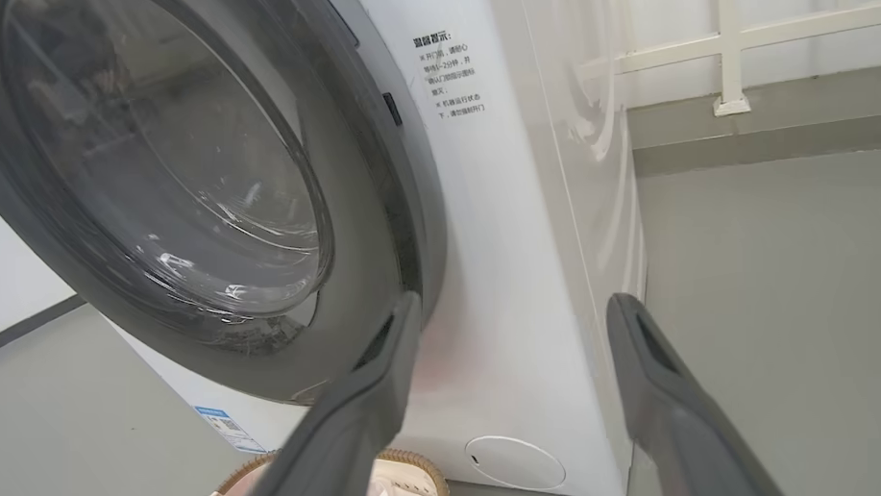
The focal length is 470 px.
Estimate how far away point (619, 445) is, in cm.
45.5
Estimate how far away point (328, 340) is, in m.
0.40
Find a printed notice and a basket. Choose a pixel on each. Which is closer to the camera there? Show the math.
Printed notice: pixel (445, 61), depth: about 27.0 cm
Basket: pixel (403, 467), depth: about 48.1 cm
Depths: 27.0 < 48.1
Closer: printed notice
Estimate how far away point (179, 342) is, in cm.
47.7
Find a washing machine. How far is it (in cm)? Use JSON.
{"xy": [265, 89], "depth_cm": 26.9}
